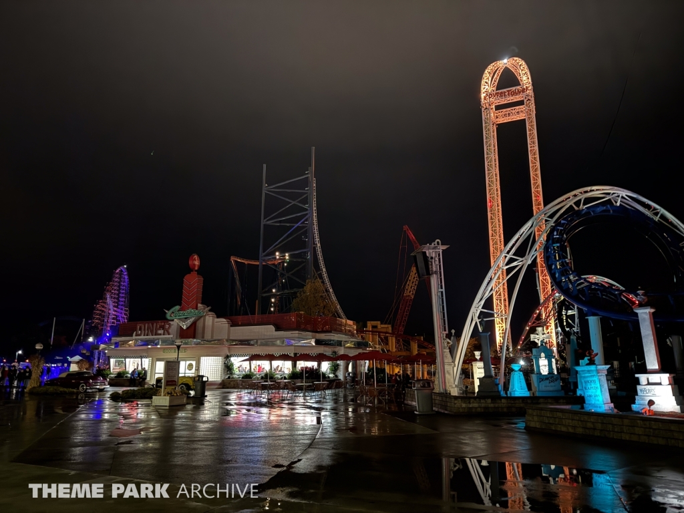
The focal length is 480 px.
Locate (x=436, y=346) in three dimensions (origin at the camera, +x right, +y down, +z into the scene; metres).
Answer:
(3.91, 3.72, 19.75)

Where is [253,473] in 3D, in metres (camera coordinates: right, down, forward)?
(-1.34, 3.30, 7.25)

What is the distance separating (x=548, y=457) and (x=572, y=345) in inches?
731

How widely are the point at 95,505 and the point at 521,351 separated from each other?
4997cm

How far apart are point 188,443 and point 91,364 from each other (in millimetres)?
44008

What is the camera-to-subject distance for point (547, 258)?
68.6 feet

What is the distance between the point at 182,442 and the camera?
10.2m

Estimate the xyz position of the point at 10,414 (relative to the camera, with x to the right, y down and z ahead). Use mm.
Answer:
(-11059, 5268, 15914)

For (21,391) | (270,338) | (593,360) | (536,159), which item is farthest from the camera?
(536,159)

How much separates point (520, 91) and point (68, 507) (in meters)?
70.8

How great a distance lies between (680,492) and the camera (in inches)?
239

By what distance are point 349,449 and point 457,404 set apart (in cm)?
867

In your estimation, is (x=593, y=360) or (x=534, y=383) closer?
(x=593, y=360)

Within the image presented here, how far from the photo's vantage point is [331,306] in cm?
5434

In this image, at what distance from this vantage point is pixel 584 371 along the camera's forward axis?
45.1ft

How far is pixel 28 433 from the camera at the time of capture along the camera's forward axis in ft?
37.0

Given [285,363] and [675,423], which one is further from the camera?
[285,363]

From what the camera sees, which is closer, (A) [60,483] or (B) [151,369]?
(A) [60,483]

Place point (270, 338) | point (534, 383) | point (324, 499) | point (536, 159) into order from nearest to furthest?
point (324, 499) → point (534, 383) → point (270, 338) → point (536, 159)

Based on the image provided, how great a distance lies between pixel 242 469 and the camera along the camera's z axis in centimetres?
752

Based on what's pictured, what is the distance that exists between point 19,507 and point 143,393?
2119cm

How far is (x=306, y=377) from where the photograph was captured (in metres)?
37.3

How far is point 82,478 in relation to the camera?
682cm
